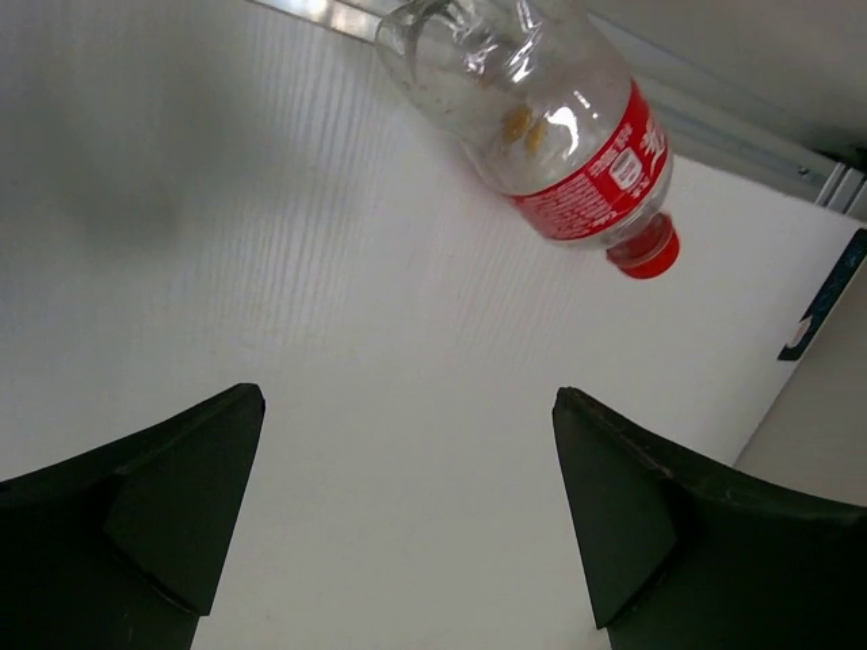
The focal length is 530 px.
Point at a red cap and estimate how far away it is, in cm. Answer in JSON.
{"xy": [645, 256], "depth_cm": 24.0}
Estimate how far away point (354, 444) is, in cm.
27.3
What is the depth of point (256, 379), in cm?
23.0
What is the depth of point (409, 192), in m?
0.218
